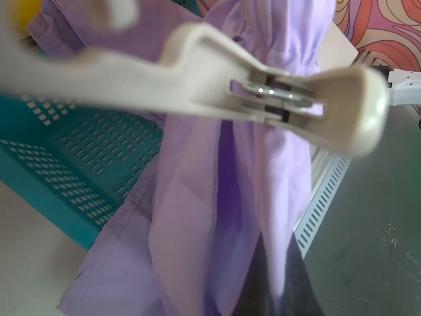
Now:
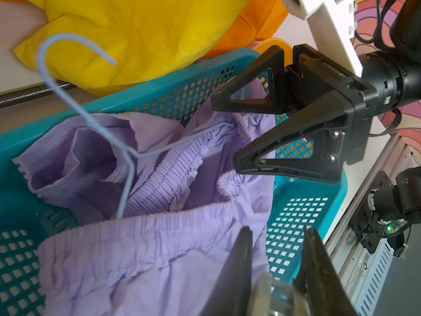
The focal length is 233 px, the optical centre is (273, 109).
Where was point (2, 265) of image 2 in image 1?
[32, 159]
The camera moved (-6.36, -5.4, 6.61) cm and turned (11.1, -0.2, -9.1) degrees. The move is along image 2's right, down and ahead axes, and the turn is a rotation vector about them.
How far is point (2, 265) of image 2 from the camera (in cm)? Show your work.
In image 1: (32, 159)
Lens distortion: small, but non-square pixels can throw off triangulation
Estimated depth ~ 17.5 cm
